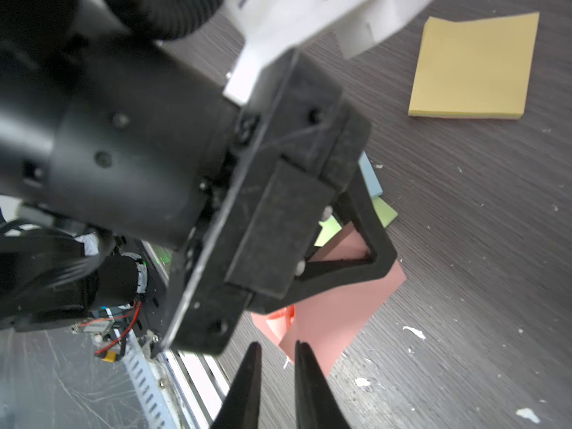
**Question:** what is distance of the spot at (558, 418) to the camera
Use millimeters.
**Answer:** 154 mm

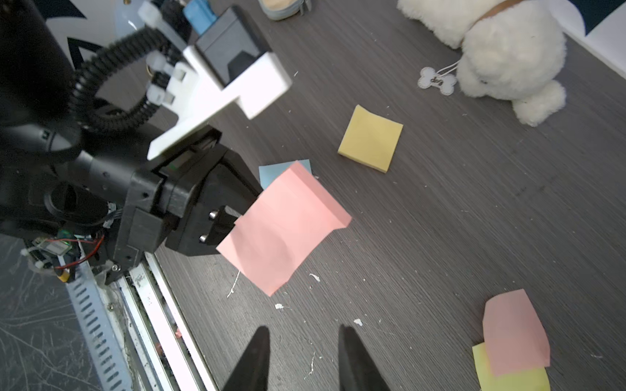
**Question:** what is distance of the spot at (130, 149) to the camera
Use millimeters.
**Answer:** 150 mm

